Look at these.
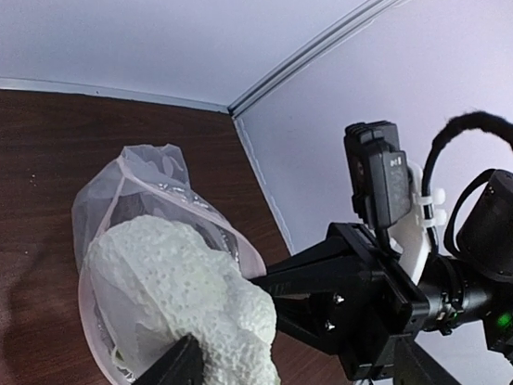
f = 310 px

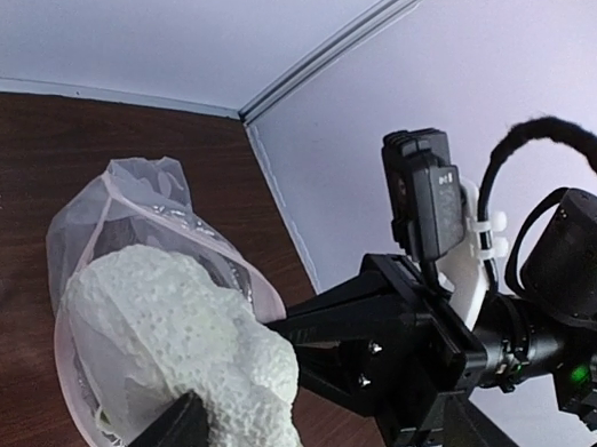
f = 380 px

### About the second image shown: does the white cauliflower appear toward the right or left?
left

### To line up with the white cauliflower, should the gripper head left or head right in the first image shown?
left

